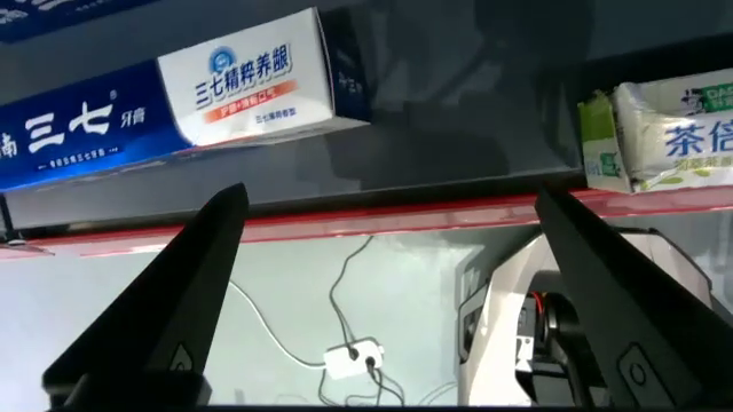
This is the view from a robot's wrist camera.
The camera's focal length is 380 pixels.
Prompt: i need the depth for the spot at pixel (701,26)
No need to be exact. Spell it out.
Response: One hundred fifty-two millimetres

Prompt: When you look at this photo, can you tell me which of the two, the spot at pixel (270,90) or the spot at pixel (529,29), is positioned farther away from the camera that took it?
Response: The spot at pixel (529,29)

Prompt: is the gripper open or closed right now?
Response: the gripper is open, with its two fingers spread apart.

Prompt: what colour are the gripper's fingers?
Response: the gripper's fingers are black.

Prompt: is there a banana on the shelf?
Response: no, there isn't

Prompt: Is the camera closer to the spot at pixel (706,24) than to the spot at pixel (285,317)? Write 1 for yes and 0 for no.
Response: 1

